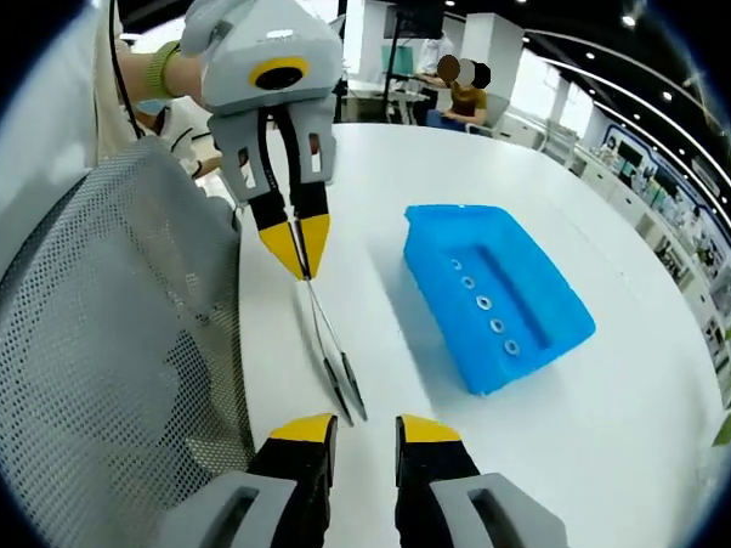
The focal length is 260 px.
- Can you tell how far the container at pixel (544,333) is from the camera?
- 19.0 centimetres
- How much is the distance from the container at pixel (544,333) to the point at (385,298)?
- 15.4 centimetres
- How far do you reckon the point at (372,266) is from the point at (318,74)?
- 17.1 centimetres
- How far apart are the point at (326,71) and the point at (174,431) in real space, point to point?
- 24.4 centimetres
- Which is closer: the point at (271,103), the point at (385,298)?
- the point at (271,103)
